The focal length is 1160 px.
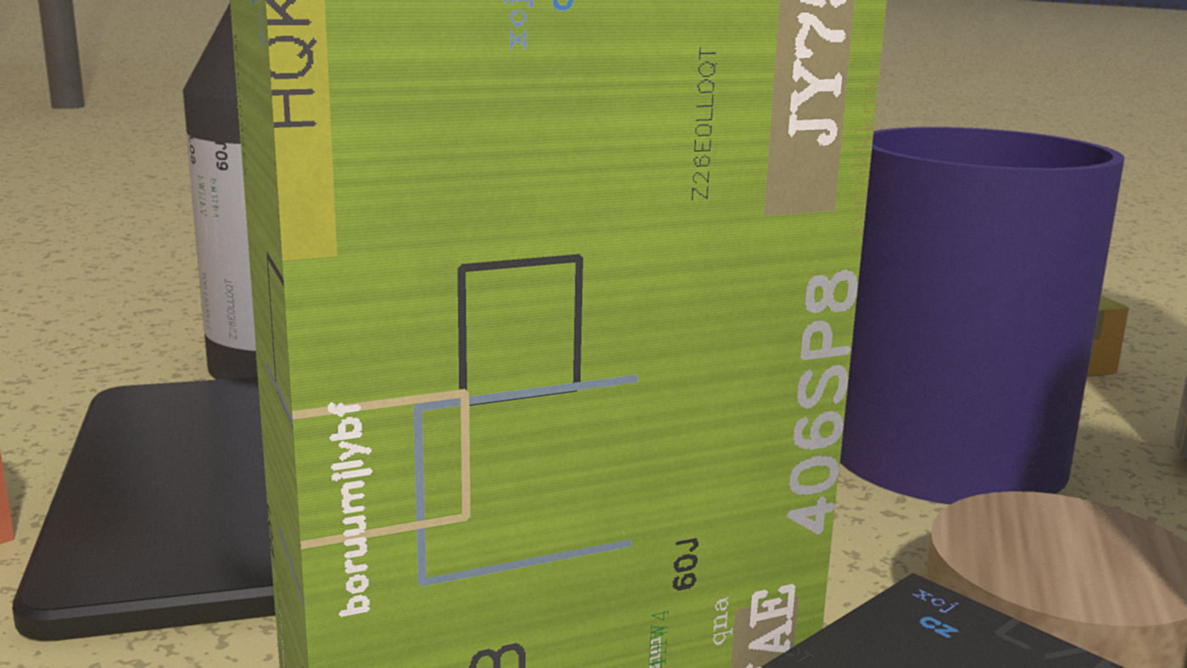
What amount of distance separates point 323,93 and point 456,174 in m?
0.021

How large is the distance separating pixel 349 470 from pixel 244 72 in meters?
0.060

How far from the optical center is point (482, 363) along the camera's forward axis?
170 millimetres

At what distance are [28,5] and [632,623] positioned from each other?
2.544 m

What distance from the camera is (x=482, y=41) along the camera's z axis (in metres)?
0.155

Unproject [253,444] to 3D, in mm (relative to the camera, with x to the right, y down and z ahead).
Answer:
(-102, 33, 346)

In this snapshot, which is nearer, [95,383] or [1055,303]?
[1055,303]

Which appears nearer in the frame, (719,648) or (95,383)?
(719,648)

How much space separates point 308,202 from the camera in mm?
152

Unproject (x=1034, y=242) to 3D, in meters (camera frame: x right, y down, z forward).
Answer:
(0.119, -0.025, 0.311)

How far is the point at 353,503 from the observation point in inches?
6.63

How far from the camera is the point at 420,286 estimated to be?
162 millimetres

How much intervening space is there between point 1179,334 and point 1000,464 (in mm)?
214

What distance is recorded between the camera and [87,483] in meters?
0.319

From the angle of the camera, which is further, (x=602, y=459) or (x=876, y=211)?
(x=876, y=211)

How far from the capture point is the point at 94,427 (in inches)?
13.98

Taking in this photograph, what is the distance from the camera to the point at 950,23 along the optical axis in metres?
2.534
